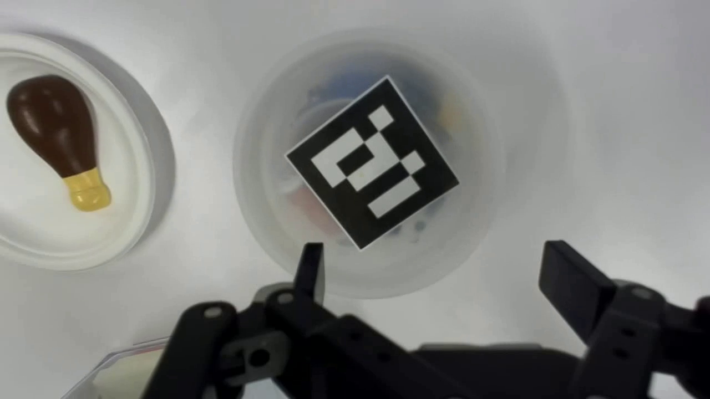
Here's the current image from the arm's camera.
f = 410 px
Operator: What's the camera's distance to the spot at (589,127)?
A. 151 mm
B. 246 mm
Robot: B. 246 mm
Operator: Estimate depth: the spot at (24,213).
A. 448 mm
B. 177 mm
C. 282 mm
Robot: C. 282 mm
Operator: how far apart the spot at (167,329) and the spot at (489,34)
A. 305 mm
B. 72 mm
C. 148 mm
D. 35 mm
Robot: A. 305 mm
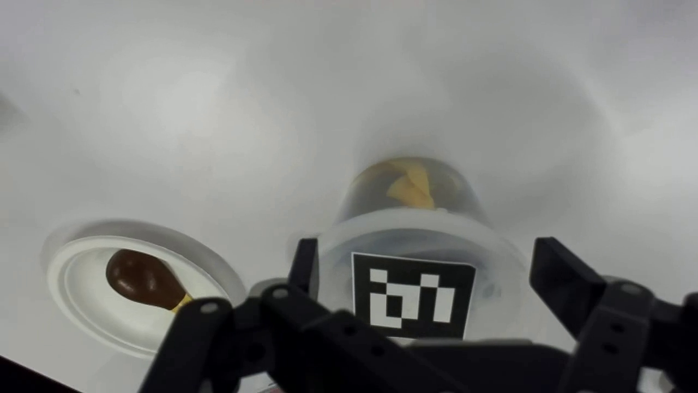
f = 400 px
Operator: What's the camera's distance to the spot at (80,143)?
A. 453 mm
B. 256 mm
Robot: B. 256 mm
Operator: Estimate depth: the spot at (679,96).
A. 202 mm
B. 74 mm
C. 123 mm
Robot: A. 202 mm
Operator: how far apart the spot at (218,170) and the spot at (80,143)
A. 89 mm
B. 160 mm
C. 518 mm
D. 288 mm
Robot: A. 89 mm
